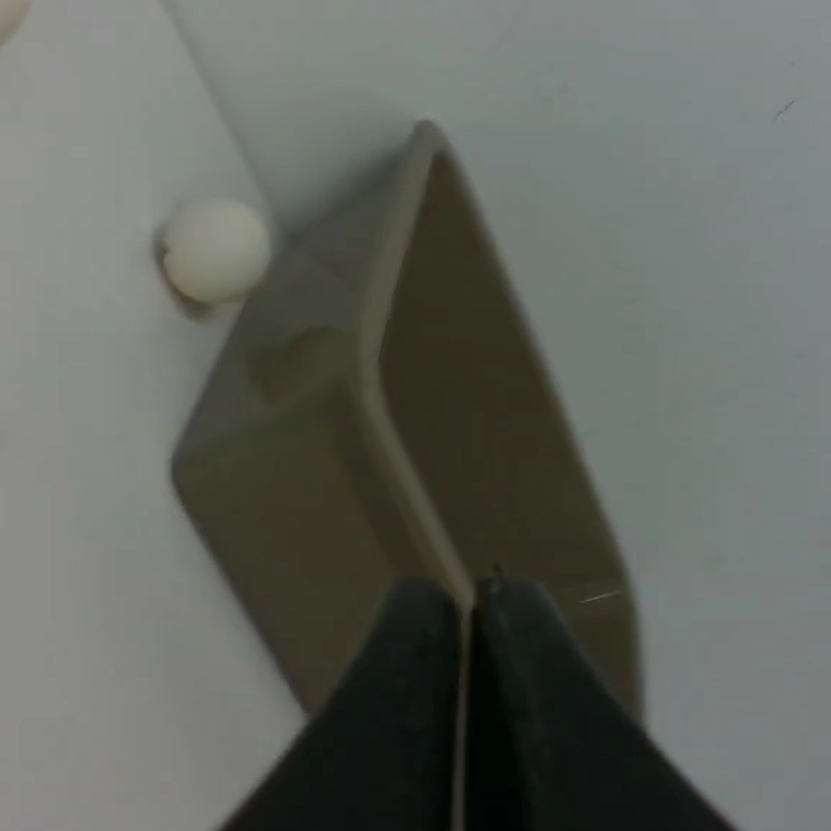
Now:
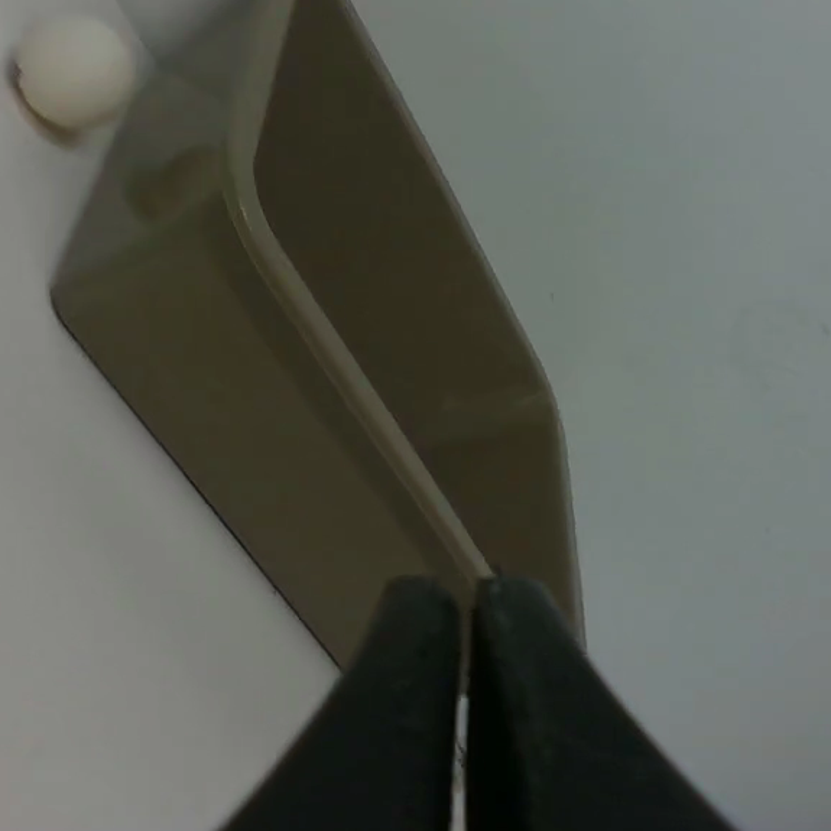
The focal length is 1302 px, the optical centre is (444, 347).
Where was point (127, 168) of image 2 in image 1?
[254, 344]
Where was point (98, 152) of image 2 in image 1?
[225, 327]
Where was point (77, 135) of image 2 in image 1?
[210, 310]
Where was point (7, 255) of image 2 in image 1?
[138, 422]
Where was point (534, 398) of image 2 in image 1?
[621, 588]
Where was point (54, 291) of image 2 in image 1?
[174, 467]
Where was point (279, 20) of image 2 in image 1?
[409, 217]
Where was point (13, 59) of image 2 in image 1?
[160, 239]
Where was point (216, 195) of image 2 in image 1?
[342, 384]
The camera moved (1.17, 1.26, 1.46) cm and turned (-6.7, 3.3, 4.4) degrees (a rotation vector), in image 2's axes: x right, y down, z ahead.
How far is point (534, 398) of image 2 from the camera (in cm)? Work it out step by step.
Same point in image 1: (621, 588)
Lens distortion: small
Corrected for the turn = (621, 588) rotated by (6.7, -3.3, -4.4) degrees = (555, 421)
Parallax in y = 421 − 398 = 23 px
Pixels from centre = 421 − 347 = 74 px
Depth = (focal length × move down − pixels from centre × move ahead) / parallax = (1302 × 1.26 − 74 × 1.46) / 23 = (1640.52 − 108.04) / 23 = 1532.48 / 23 = 66.6 cm
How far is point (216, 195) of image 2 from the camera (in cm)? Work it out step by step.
Same point in image 1: (342, 384)
Lens distortion: small
Corrected for the turn = (342, 384) rotated by (6.7, -3.3, -4.4) degrees = (263, 242)
Parallax in x = 263 − 216 = 47 px
Pixels from centre = 263 − 444 = -181 px
Depth = (focal length × move right − pixels from centre × move ahead) / parallax = (1302 × 1.17 − (-181) × 1.46) / 47 = (1523.34 − (-264.26)) / 47 = 1787.6 / 47 = 38.0 cm
